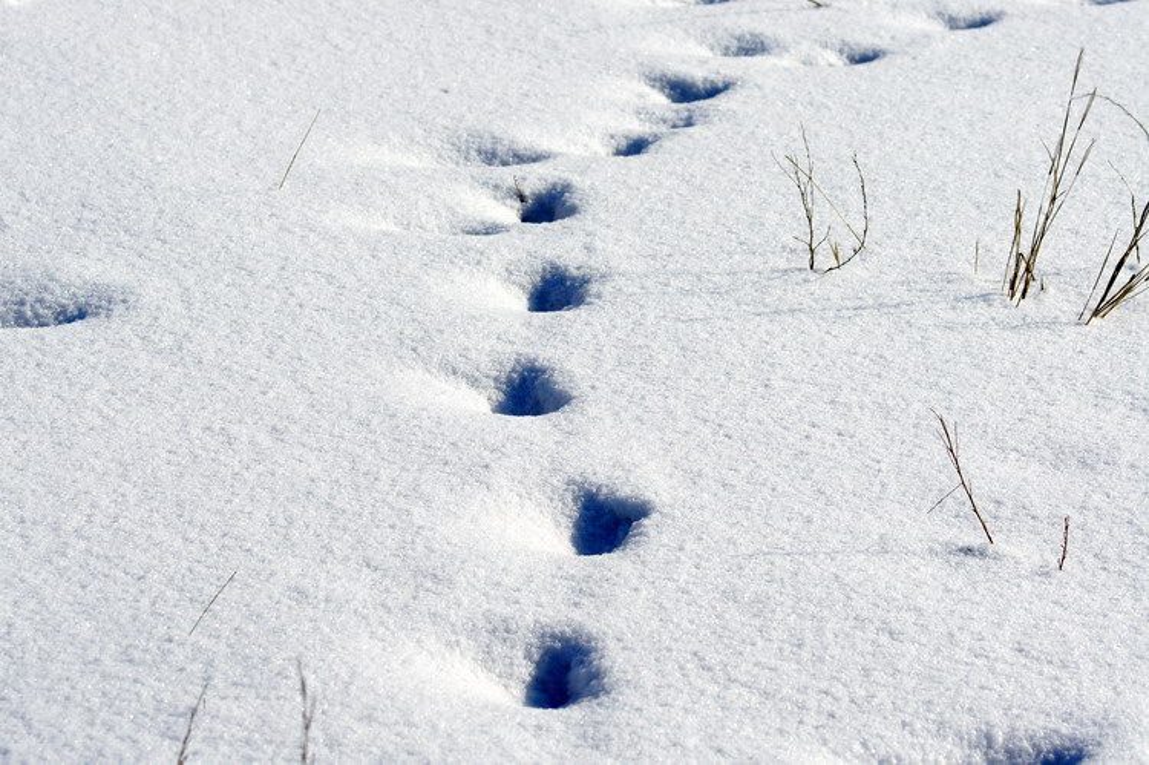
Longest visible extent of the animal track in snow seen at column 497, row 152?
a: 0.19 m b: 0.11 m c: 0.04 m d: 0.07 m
b
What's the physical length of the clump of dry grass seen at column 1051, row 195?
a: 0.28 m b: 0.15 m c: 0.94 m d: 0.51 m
a
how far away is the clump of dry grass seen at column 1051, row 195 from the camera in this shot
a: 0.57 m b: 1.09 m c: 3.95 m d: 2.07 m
d
